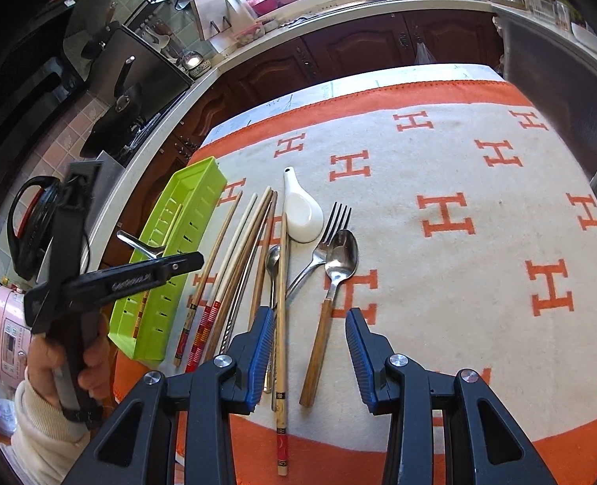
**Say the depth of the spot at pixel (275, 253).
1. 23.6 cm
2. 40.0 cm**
1.

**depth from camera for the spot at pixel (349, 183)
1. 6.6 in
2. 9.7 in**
2.

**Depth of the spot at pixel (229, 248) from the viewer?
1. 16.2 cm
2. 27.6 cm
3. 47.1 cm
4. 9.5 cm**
2.

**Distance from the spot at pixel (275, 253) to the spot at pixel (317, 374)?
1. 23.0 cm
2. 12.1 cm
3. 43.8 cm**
2.

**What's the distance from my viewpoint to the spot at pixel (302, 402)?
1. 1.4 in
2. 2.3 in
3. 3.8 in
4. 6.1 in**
4.

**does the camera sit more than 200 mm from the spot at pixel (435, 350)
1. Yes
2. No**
2.

